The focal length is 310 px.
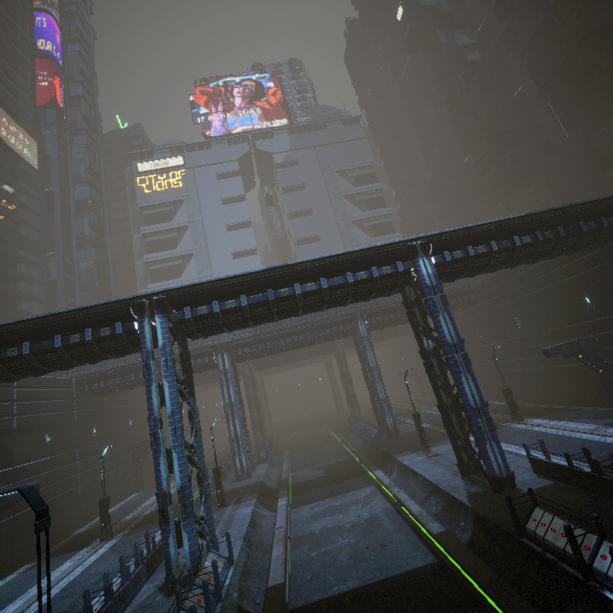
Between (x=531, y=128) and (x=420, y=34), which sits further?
(x=420, y=34)

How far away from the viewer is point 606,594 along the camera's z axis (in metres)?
7.21

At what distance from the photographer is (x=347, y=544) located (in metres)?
14.3

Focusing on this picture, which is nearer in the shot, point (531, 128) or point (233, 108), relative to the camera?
point (531, 128)

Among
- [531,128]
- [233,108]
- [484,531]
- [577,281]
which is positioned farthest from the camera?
[233,108]

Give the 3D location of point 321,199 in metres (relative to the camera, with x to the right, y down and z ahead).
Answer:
(3.03, -21.81, 62.59)

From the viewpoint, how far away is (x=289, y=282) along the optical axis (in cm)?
1518

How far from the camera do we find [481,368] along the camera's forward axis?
1326 inches

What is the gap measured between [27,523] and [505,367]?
39.7m

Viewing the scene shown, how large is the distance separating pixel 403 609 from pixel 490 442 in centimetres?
737

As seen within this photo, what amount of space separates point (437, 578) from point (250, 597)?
7.00 meters

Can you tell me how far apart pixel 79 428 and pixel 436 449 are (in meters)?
29.3

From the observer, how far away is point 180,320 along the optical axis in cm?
1473

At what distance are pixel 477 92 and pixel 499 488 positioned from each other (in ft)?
155

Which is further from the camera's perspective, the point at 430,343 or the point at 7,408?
the point at 7,408

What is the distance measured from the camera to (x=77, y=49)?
63.8 m

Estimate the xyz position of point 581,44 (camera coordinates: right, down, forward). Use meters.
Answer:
(24.99, -23.77, 27.81)

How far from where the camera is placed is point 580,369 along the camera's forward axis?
2227 cm

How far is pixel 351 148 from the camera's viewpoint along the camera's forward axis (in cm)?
6619

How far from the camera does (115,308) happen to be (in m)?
15.0

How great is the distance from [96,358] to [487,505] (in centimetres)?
1894

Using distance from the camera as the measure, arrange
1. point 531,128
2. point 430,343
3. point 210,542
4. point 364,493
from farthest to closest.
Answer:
point 531,128 > point 364,493 > point 430,343 > point 210,542

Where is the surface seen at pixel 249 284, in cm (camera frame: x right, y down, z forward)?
(-276, -104, 1482)
